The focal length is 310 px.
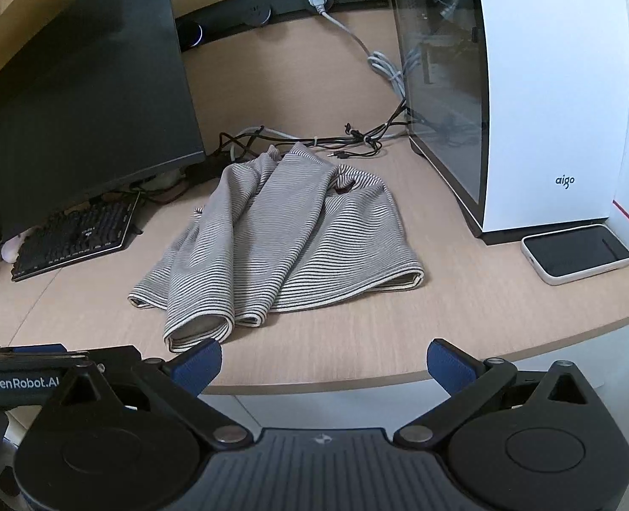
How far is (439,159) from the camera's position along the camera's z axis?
414mm

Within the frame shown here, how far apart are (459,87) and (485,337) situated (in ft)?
0.830

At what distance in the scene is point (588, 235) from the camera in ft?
0.882

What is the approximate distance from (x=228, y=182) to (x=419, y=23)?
0.362 metres

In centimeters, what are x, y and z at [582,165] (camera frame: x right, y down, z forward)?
(28.3, -9.9, 23.7)

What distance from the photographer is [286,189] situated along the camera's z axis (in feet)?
1.489

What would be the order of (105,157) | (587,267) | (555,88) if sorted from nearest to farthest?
(555,88) → (587,267) → (105,157)

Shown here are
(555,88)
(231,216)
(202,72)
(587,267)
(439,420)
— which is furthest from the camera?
(202,72)

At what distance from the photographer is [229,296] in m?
0.273

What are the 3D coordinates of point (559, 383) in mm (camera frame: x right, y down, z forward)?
(70, 37, 65)

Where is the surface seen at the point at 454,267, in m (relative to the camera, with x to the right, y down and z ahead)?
(0.140, 0.012, 0.296)

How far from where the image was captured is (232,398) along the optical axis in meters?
0.240

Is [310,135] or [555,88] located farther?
[310,135]

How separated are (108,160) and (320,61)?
45.2 cm

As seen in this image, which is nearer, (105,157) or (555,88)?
(555,88)

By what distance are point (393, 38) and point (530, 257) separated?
19.79 inches

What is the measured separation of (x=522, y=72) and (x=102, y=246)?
2.094 feet

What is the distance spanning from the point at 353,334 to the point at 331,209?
17.8cm

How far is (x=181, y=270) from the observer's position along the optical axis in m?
0.321

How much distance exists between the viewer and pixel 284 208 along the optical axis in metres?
0.420

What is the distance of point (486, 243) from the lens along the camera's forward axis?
310mm

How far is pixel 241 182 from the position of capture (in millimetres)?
469

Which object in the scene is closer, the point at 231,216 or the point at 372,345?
the point at 372,345
